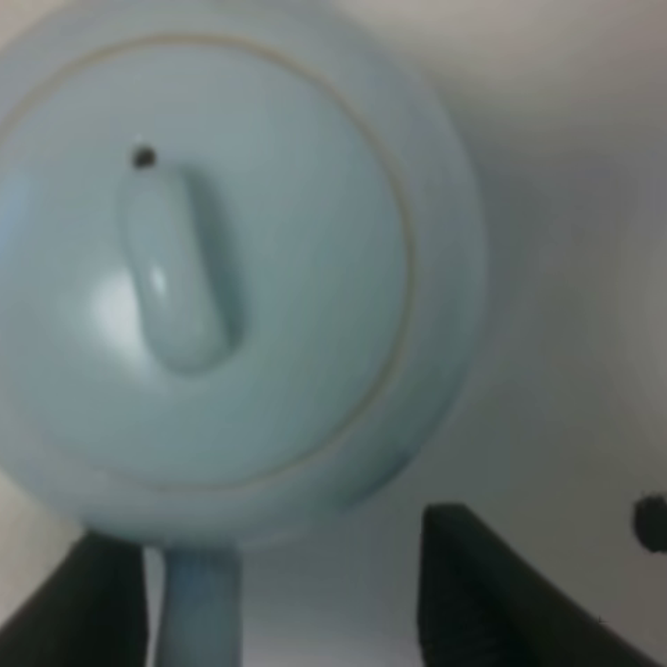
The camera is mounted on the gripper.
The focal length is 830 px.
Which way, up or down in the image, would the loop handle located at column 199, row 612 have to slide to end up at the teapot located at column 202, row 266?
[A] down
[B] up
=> [B]
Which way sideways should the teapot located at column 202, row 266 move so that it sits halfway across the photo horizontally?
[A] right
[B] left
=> [A]
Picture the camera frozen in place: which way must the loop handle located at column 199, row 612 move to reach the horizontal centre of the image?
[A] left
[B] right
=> [B]
